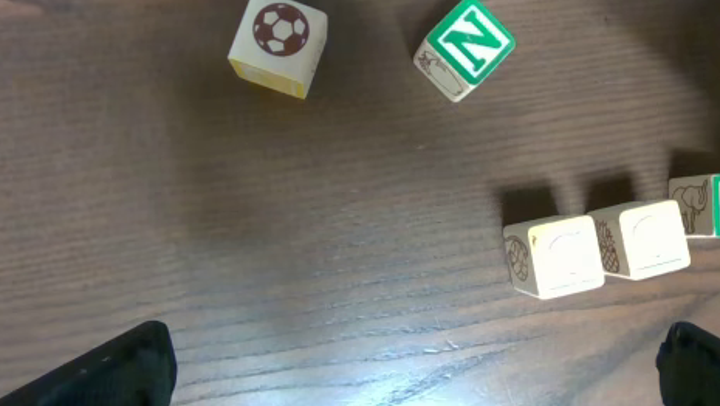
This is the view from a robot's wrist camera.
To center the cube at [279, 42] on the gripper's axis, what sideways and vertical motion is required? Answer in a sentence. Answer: Aligning the claw with the cube at [279, 42] in the gripper frame takes 2.0 inches left and 1.3 inches up.
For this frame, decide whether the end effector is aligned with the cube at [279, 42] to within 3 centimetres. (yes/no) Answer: No.
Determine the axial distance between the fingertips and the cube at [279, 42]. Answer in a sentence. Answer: For the fingertips to be even with the cube at [279, 42], the arm must advance 4.9 inches.
